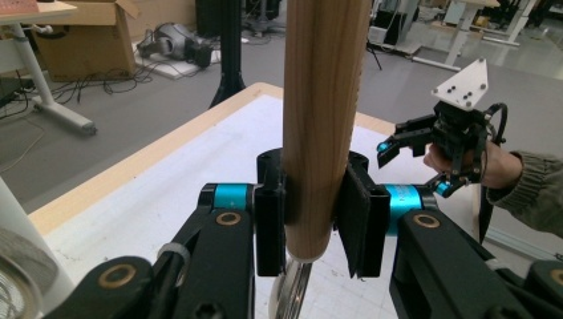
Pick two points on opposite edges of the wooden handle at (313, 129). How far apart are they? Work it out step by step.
True size ≈ 1.9 cm
Edges: (283, 128), (351, 131)
Size in the image = √((351 - 283)² + (131 - 128)²) = 68 px
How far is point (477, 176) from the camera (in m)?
0.339
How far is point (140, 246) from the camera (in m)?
0.366
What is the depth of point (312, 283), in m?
0.348
